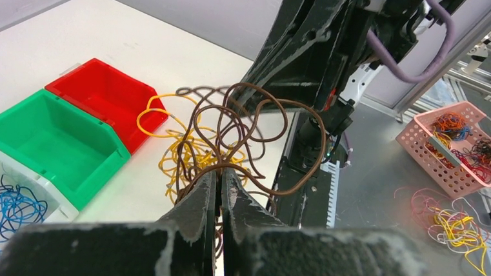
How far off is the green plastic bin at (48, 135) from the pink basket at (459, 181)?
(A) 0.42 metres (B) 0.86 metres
B

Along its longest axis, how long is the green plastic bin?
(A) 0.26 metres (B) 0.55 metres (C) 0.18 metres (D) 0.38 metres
C

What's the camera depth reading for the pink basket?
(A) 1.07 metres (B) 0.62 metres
B

